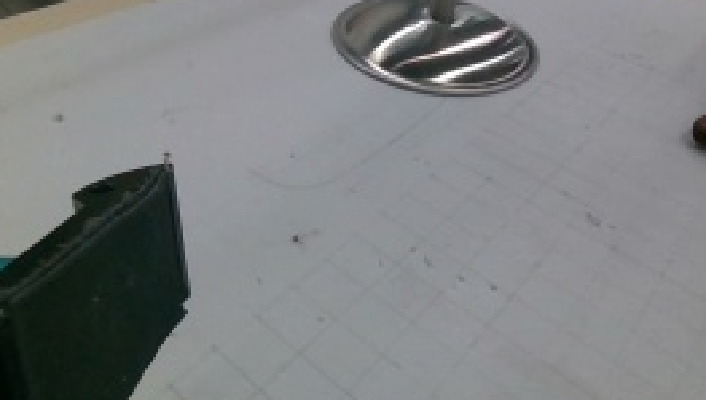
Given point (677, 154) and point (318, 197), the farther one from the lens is point (677, 154).
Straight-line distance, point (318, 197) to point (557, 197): 124mm.
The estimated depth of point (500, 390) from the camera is 218mm.
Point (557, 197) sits 299mm from the camera.
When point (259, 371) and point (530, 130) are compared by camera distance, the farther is point (530, 130).
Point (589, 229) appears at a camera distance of 283mm.
